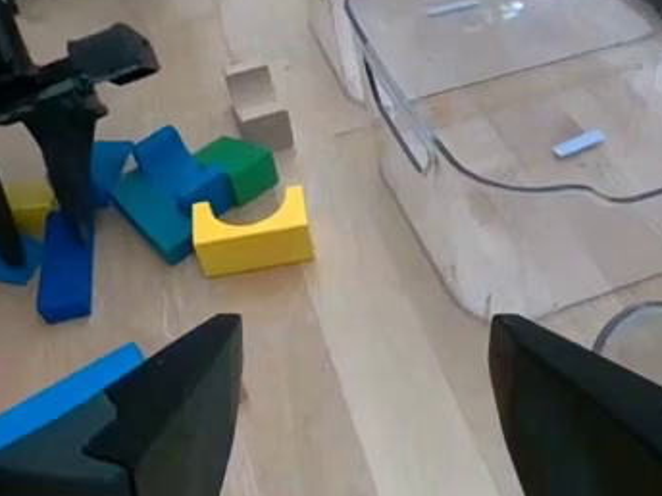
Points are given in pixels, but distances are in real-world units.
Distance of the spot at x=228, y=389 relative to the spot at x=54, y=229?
30.7 centimetres

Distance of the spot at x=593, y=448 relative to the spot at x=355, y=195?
29.6 centimetres

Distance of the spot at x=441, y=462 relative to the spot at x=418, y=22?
32.8 centimetres

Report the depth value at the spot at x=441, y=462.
26.9 centimetres

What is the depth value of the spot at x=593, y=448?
7.6 centimetres

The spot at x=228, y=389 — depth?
9.3 centimetres

